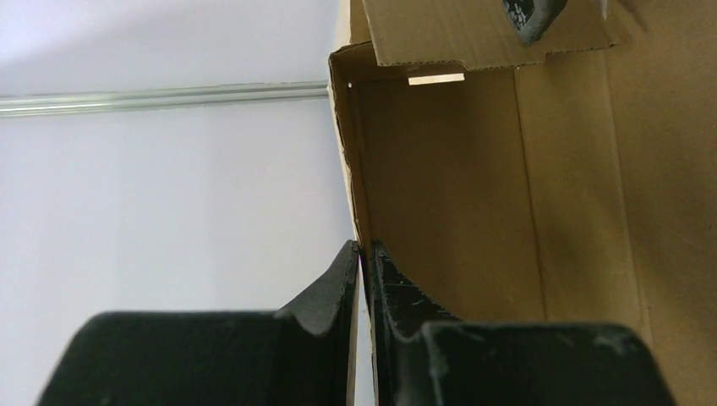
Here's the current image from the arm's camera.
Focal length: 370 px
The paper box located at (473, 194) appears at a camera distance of 19.2 cm.
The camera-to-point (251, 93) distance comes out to 82.3 cm.
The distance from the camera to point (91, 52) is 66.3 cm.
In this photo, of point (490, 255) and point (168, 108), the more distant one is point (168, 108).
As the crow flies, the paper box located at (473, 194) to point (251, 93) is 74.5 cm.
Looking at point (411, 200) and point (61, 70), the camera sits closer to point (411, 200).
